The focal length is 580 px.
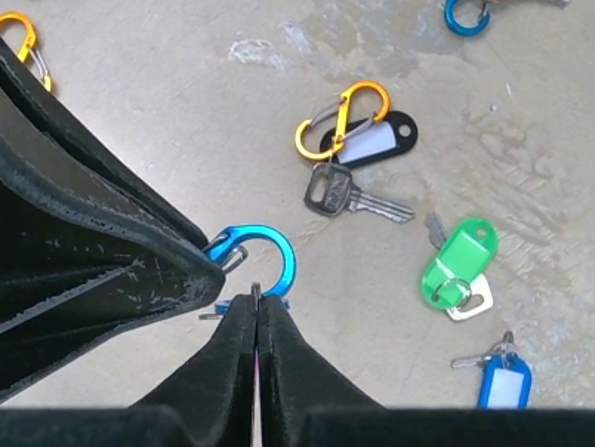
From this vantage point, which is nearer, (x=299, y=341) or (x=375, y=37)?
(x=299, y=341)

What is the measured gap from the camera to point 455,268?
27.9 centimetres

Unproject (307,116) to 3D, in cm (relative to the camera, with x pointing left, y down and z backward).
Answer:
(-0.4, -5.3, -28.9)

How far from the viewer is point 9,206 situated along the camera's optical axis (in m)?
0.090

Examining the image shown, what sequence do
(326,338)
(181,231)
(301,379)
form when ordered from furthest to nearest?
(326,338)
(181,231)
(301,379)

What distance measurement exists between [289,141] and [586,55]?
0.155 meters

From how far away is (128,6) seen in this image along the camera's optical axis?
29.0 centimetres

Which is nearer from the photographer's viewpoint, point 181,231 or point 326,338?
point 181,231

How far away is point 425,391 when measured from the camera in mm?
277

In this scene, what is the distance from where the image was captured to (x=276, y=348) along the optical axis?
0.339ft

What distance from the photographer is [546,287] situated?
0.937 feet

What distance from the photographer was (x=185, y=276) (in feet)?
0.440

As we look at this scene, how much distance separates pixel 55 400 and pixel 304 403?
22.8cm

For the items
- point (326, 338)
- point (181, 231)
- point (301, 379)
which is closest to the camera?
point (301, 379)

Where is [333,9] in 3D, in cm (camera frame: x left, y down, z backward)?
(-1.8, -10.7, -29.6)

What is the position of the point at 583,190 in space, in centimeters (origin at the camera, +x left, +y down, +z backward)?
(-14.0, -1.6, -29.2)

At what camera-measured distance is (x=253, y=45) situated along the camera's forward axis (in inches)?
11.47

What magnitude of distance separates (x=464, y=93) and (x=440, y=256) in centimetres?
8.2

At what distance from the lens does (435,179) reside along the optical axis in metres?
0.289

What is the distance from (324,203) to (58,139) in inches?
7.40

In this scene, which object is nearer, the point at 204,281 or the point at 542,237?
the point at 204,281

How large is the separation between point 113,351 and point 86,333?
0.510 ft

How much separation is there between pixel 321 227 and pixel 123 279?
0.168m
